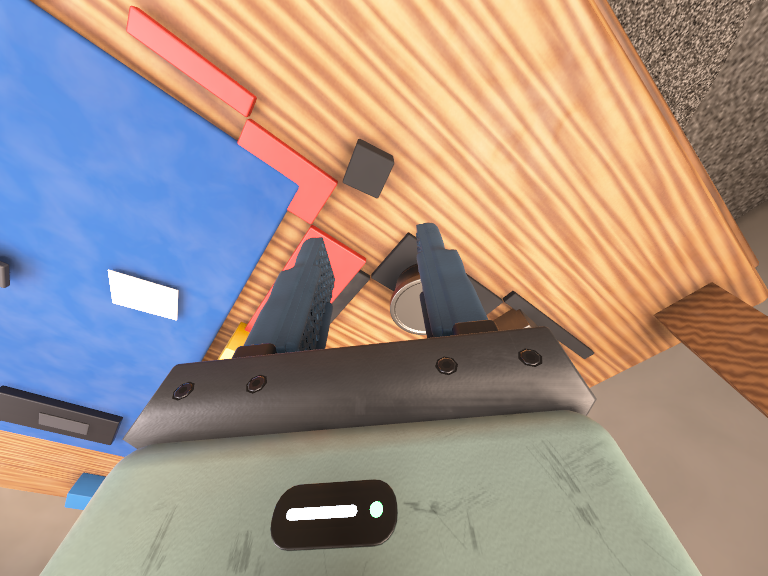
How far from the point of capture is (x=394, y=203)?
32.4 cm

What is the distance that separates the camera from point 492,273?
38.6 cm

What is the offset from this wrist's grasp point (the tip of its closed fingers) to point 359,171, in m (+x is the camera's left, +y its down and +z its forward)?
(0.018, -0.095, 0.121)

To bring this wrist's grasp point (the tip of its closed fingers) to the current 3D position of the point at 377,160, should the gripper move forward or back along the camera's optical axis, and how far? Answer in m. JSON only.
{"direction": "forward", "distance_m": 0.116}

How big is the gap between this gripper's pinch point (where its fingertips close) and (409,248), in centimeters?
20.2

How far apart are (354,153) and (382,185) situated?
40mm

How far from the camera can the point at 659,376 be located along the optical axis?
110.0 cm

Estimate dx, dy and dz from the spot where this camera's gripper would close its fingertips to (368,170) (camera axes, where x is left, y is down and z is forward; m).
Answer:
(0.009, -0.096, 0.121)

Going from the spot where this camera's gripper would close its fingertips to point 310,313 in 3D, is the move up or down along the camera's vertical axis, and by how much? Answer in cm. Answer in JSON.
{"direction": "down", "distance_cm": 2.9}

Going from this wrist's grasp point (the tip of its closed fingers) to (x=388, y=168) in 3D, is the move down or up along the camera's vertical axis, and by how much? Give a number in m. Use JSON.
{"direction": "up", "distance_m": 0.098}

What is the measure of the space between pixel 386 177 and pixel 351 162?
0.037 meters

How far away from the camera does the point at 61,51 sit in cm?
23.0

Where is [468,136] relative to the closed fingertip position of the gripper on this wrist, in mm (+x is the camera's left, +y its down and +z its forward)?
(-92, -135, 131)

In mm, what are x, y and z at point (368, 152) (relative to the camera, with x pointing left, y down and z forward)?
(15, -128, 264)

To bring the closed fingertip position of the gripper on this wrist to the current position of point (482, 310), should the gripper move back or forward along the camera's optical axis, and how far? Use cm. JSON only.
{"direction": "back", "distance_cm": 6.6}

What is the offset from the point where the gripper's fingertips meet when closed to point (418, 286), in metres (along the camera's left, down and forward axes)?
(-0.046, 0.017, 0.172)

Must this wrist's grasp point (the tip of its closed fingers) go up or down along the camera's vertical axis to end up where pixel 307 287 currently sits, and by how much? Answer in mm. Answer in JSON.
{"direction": "down", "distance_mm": 19}

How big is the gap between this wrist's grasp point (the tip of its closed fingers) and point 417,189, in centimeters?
19.2

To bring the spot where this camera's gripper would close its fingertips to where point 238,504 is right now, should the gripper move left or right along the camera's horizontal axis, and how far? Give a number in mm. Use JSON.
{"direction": "left", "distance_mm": 17}

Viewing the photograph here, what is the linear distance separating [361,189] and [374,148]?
4.1 cm
